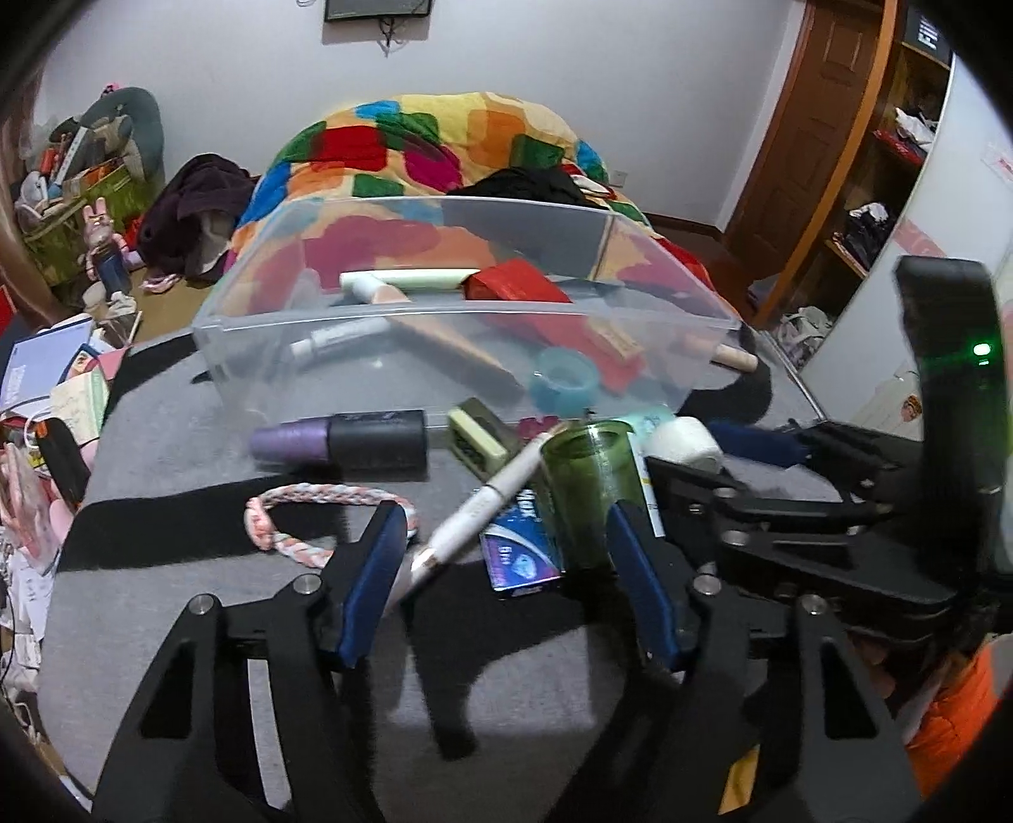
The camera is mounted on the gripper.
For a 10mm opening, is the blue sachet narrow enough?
No.

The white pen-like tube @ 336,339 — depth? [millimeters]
139mm.

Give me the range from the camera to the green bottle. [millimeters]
135mm.

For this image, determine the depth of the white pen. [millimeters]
146mm.

